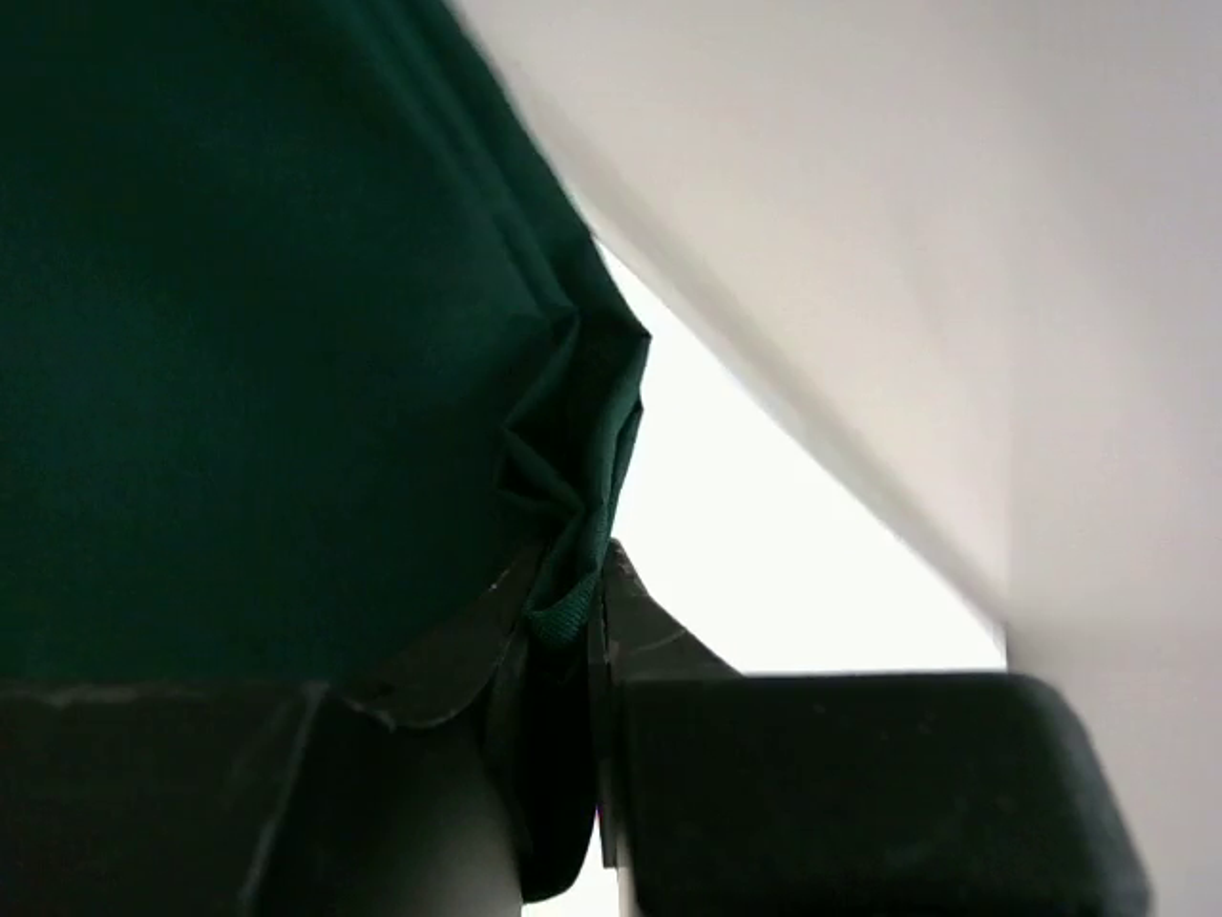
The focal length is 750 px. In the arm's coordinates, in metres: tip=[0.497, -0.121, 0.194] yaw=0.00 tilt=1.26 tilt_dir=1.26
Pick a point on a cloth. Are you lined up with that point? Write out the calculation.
Cloth: at (325, 344)
Going straight down, the gripper lands at: (266, 601)
Gap right in the picture ≈ -0.033 m (measured parallel to the ground, though from here the point appears right of the landing spot)
Gap up in the picture ≈ 0.054 m
Picture right, in the arm's axes = (cos(yaw), sin(yaw)) = (cos(0.00), sin(0.00)) = (1.000, 0.000)
Picture up, in the arm's axes = (-sin(yaw), cos(yaw)) = (0.000, 1.000)
Move = gap right × picture right + gap up × picture up = -0.033 × (1.000, 0.000) + 0.054 × (0.000, 1.000) = (-0.033, 0.054) m
Goal = tip + move = (0.497, -0.121) + (-0.033, 0.054) = (0.464, -0.067) m
Distance to move = √((-0.033)² + 0.054²) = 0.063 m
Lined up (within 0.02 m)? 0.063 ≥ 0.02, so no
